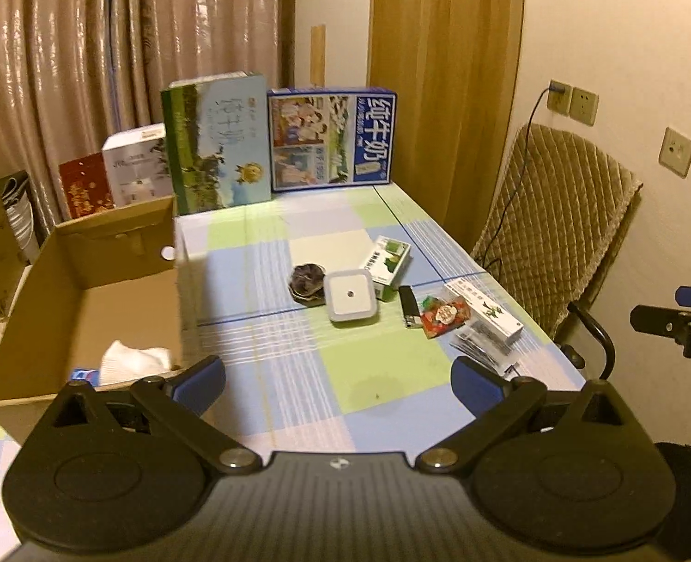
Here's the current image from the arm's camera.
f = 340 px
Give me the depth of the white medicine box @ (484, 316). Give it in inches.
about 17.0 in

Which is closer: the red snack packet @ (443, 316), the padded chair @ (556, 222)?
the red snack packet

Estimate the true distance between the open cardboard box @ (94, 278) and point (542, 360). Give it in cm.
about 68.8 cm

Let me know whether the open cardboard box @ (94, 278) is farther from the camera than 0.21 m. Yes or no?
yes

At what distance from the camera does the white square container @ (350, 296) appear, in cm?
about 44.4 cm

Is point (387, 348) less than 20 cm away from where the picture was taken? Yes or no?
no

